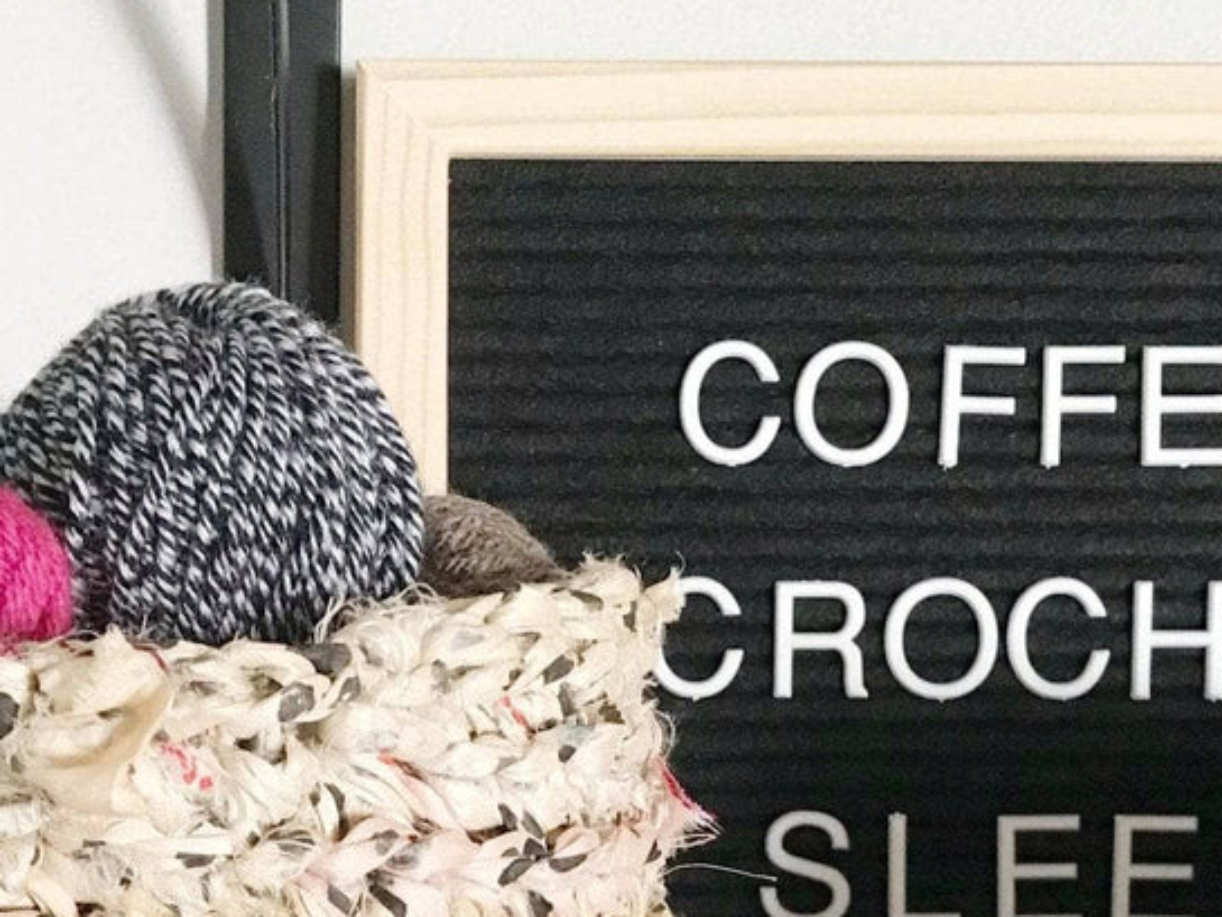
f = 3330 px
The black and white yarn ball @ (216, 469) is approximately 6.6 centimeters in width.
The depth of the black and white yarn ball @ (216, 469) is 50.6 centimeters.
